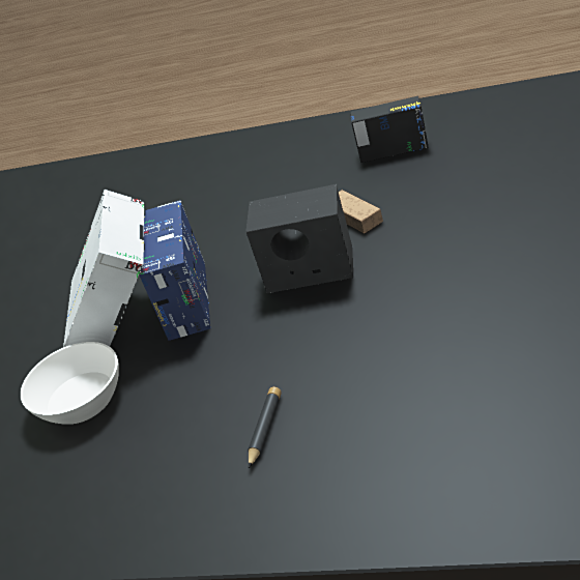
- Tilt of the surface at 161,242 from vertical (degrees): 90°
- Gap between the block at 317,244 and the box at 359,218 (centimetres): 2.4 cm
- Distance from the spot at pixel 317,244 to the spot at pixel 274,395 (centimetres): 18.3 cm
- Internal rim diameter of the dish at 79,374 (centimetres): 9.8 cm
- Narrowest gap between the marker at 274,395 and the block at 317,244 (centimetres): 15.9 cm
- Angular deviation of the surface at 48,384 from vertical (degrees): 33°
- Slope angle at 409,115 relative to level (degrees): 89°
